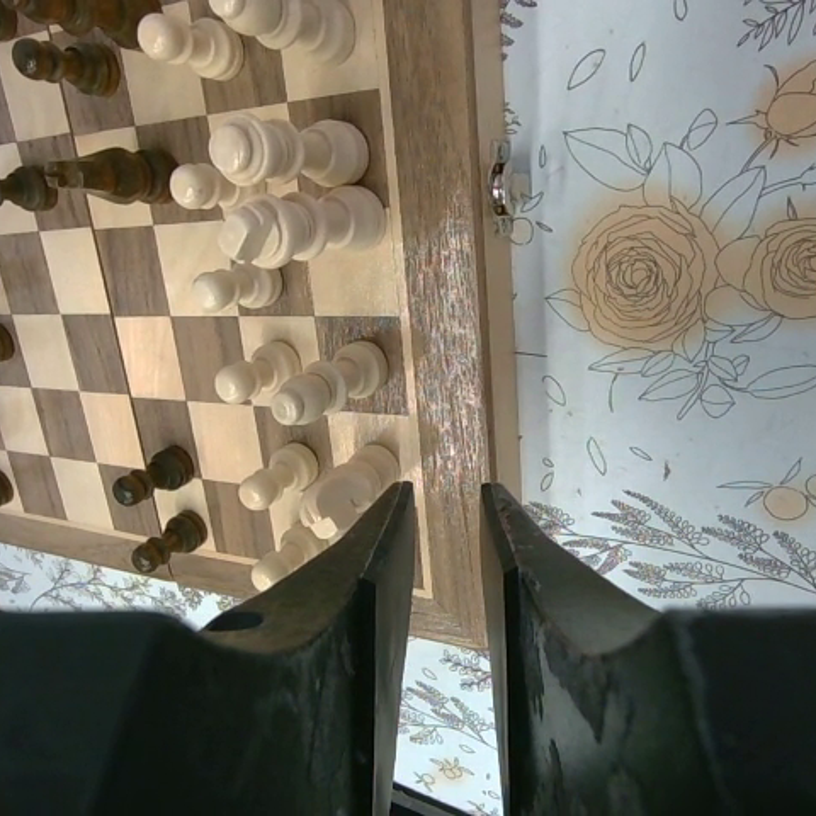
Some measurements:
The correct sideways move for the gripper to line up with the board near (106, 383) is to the left.
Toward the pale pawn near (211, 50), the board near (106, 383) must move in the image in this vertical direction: up.
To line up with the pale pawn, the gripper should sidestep left.
